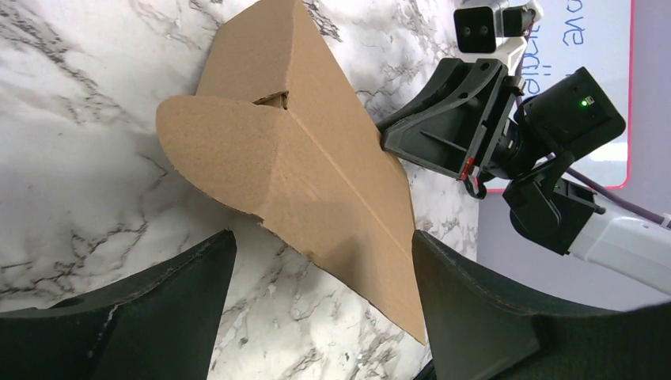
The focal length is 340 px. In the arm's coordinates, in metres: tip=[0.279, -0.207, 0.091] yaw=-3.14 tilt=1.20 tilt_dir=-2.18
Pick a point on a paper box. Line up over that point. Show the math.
Paper box: pixel (271, 138)
Going straight down, the gripper lands at: (322, 237)
Offset right in the image: about -0.033 m
Offset up in the image: about 0.038 m
Image right, in the arm's axes = (cos(yaw), sin(yaw)) = (cos(-3.14), sin(-3.14)) = (-1.000, -0.002)
Image up, in the arm's axes = (-sin(yaw), cos(yaw)) = (0.002, -1.000)
Move = offset right * image right + offset up * image up = -0.033 * (-1.000, -0.002) + 0.038 * (0.002, -1.000) = (0.033, -0.038) m
Goal = tip + move = (0.279, -0.207) + (0.033, -0.038) = (0.312, -0.245) m
Length of the move = sqrt(0.033^2 + (-0.038)^2) = 0.050 m
Lined up already (within 0.02 m)? 0.050 >= 0.02, so no
